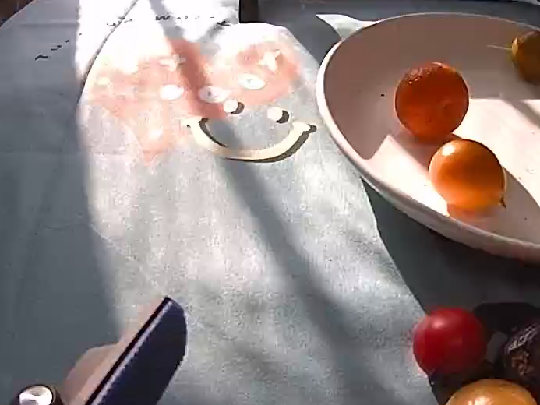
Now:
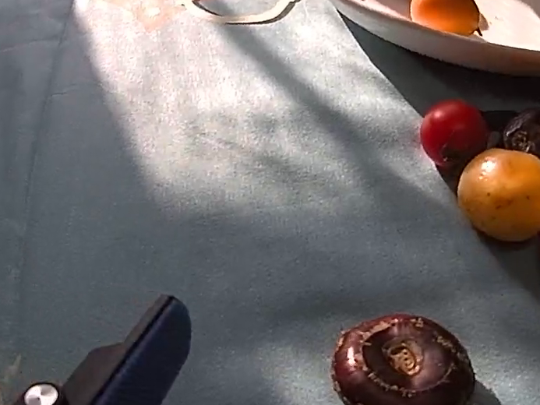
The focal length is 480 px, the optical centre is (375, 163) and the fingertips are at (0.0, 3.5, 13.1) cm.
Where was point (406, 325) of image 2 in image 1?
out of view
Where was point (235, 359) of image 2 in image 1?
out of view
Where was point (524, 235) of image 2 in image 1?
out of view
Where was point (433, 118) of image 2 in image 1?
[431, 328]
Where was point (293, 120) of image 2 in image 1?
[281, 305]
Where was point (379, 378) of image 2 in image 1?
out of view
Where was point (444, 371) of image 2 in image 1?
out of view
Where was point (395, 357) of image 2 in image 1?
out of view
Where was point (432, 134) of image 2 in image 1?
[426, 347]
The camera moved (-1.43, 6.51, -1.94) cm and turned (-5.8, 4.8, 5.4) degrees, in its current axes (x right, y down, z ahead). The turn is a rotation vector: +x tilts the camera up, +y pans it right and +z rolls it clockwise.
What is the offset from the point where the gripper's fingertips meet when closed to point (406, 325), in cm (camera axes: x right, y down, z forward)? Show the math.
In image 1: out of view, so can't triangulate
Depth ≈ 14.1 cm
Right of the camera ≈ 1.0 cm
Down from the camera ≈ 5.0 cm
Offset = (right, down, depth) − fingertips = (1.0, 5.0, 14.1) − (0.0, 3.5, 13.1) = (1.0, 1.5, 1.0) cm
Between the fingers? maybe
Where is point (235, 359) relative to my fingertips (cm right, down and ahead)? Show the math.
In image 1: out of view, so can't triangulate
Depth ≈ 14.1 cm
Right of the camera ≈ -4.5 cm
Down from the camera ≈ 6.3 cm
Offset = (right, down, depth) − fingertips = (-4.5, 6.3, 14.1) − (0.0, 3.5, 13.1) = (-4.5, 2.8, 1.0) cm
Between the fingers? no
